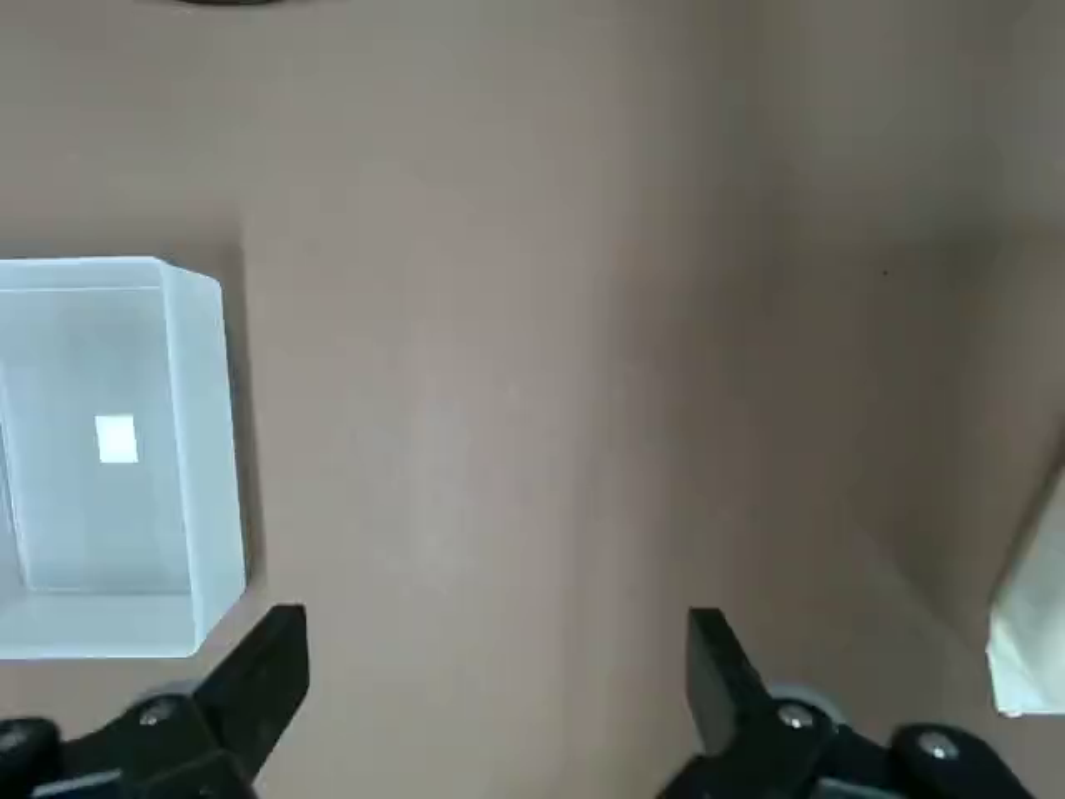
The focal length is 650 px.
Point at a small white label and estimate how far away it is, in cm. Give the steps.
Location: (117, 436)
Opposite edges: (114, 416), (119, 462)
Apparent size = sqrt((119 - 114)^2 + (462 - 416)^2) = 46 px
Real size: about 4.5 cm
Distance = focal length * real size / apparent size = 650 * 4.5 / 46 = 63.6 cm
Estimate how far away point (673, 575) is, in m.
0.62
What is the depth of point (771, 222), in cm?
57.2
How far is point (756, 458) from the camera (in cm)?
59.9
